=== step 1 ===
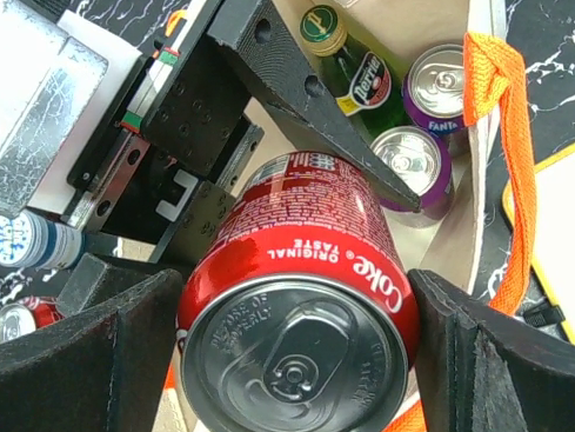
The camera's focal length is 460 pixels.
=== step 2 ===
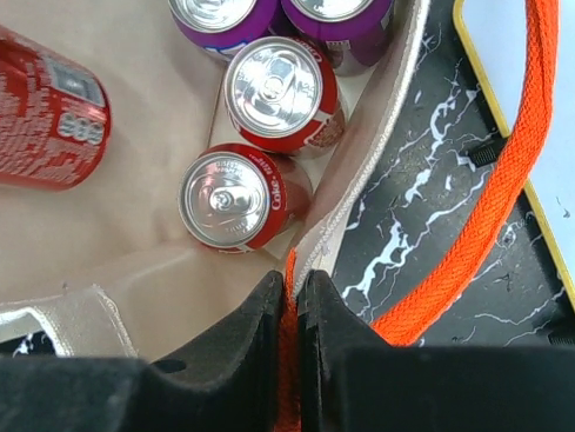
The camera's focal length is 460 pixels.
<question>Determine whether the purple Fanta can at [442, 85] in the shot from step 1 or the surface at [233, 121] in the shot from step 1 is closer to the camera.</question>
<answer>surface at [233, 121] in the shot from step 1</answer>
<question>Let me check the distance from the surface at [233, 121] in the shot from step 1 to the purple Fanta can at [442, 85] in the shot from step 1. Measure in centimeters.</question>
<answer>20</answer>
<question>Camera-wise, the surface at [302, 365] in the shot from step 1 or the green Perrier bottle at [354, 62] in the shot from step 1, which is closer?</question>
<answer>surface at [302, 365] in the shot from step 1</answer>
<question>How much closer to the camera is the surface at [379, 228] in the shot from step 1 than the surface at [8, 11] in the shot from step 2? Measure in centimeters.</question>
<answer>9</answer>
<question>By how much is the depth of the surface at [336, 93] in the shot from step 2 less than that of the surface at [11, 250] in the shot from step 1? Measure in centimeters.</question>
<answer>25</answer>
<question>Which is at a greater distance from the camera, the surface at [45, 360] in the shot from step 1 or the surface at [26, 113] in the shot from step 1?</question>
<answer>surface at [26, 113] in the shot from step 1</answer>
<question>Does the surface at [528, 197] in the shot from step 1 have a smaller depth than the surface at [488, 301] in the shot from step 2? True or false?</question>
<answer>True</answer>
